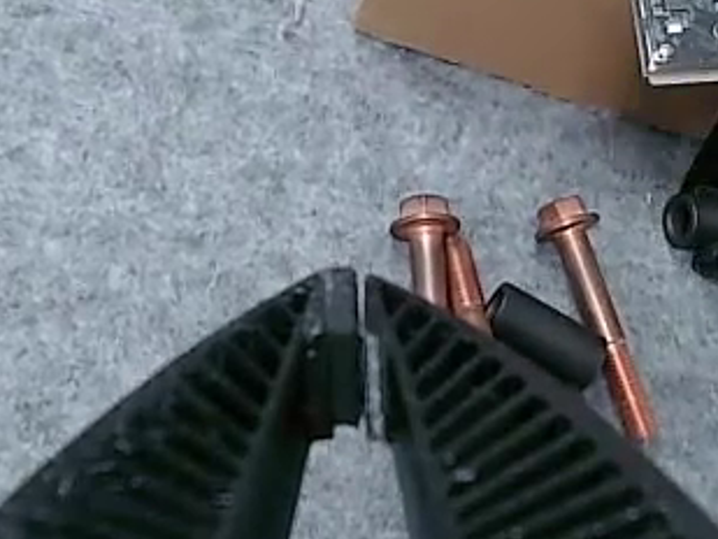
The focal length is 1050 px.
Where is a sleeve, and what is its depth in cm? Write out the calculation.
Pixel: (540, 328)
Edge pixels: (489, 302), (603, 370)
Span in the image = √((603 − 489)² + (370 − 302)²) = 133 px
Actual span ≈ 3.7 cm
Distance from the camera = focal length × actual span ÷ span in the image = 1050 × 3.7 ÷ 133 = 29.2 cm
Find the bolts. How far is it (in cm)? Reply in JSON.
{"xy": [593, 303], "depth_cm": 31.1}
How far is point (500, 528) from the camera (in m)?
0.091
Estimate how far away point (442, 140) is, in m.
0.345
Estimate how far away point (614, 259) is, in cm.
33.9
